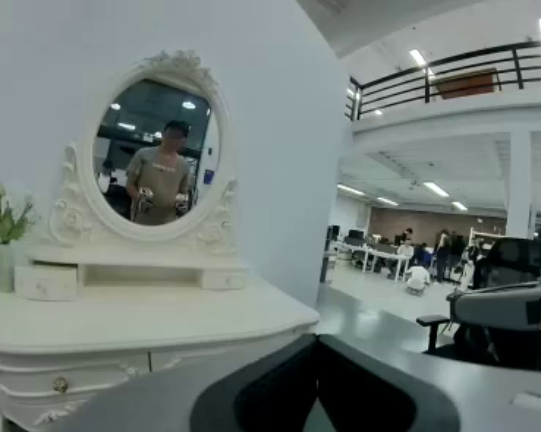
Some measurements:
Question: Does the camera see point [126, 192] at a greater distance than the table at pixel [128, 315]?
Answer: yes

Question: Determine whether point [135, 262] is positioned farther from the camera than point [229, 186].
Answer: no

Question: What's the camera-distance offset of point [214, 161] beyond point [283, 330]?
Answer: approx. 0.331 metres

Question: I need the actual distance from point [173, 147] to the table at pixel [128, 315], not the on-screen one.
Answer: approx. 0.619 metres

